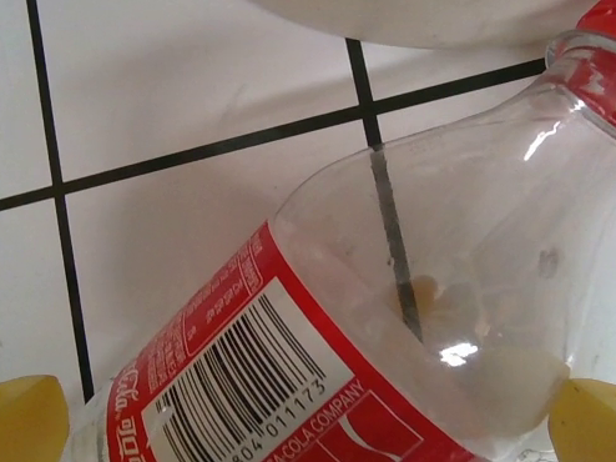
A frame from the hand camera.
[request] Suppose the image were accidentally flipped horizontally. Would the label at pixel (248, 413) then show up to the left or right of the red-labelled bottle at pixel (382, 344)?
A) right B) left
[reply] A) right
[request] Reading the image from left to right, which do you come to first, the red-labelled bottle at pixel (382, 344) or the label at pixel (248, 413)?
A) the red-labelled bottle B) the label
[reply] B) the label
